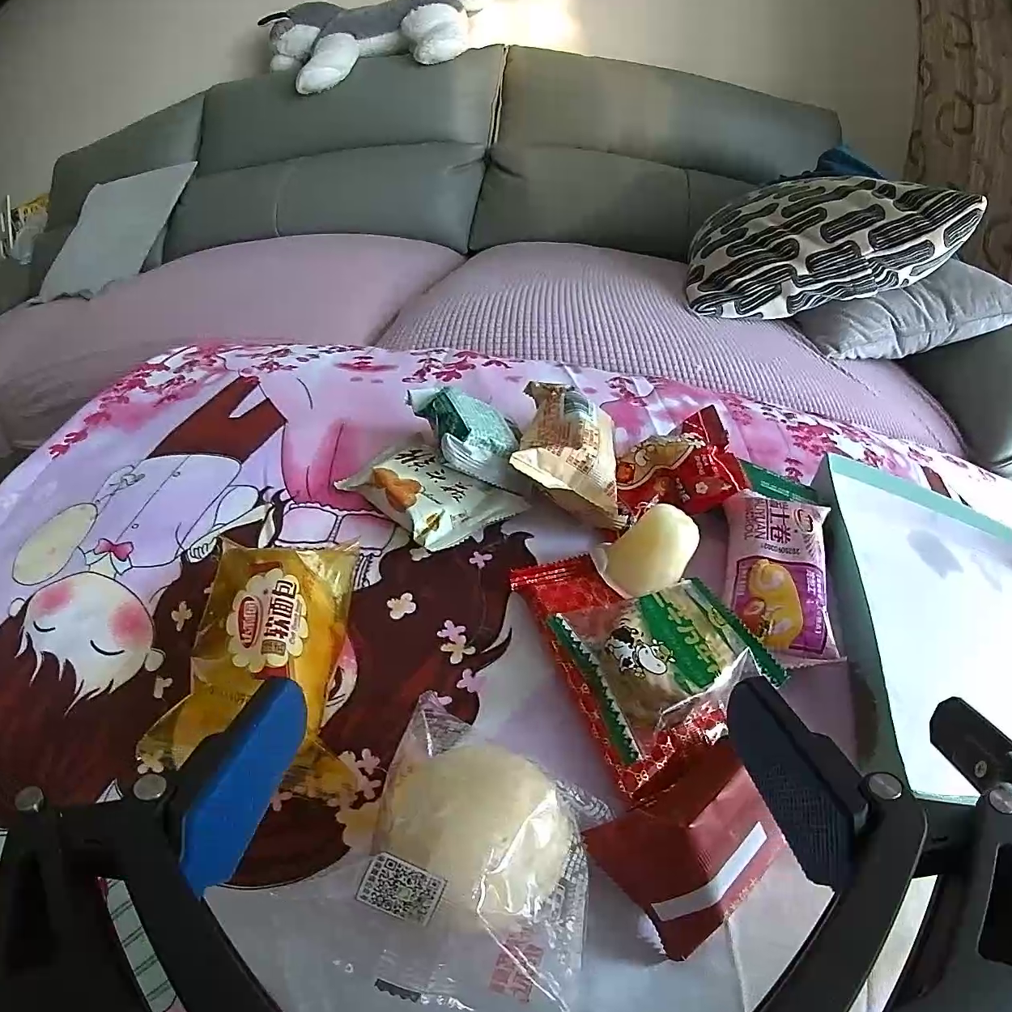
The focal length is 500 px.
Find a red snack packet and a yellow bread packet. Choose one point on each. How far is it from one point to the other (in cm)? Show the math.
Red snack packet: pixel (685, 469), depth ~ 23.7 cm
Yellow bread packet: pixel (567, 444), depth ~ 23.9 cm
Offset across the image ~ 6.0 cm
Depth offset = 23.9 - 23.7 = 0.2 cm
Straight-line distance = sqrt(offset across the image**2 + depth offset**2) = sqrt(6.0**2 + 0.2**2) = 6.0 cm
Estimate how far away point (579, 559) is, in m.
0.224
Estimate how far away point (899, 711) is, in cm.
17.8
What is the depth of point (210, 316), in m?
0.501
